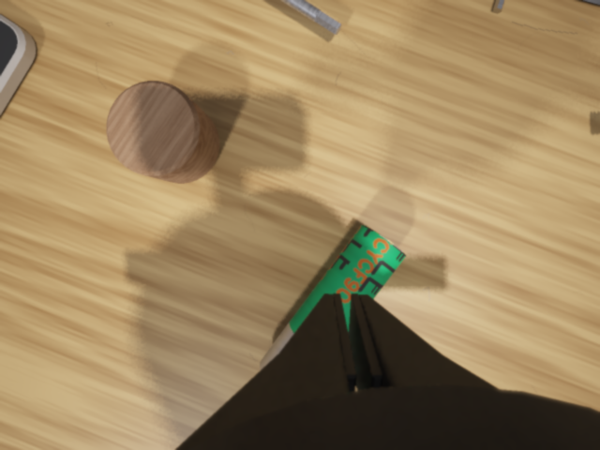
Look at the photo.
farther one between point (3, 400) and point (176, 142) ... point (3, 400)
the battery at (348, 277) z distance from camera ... 120 millimetres
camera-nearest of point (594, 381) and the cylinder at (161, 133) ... the cylinder at (161, 133)
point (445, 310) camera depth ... 139 millimetres
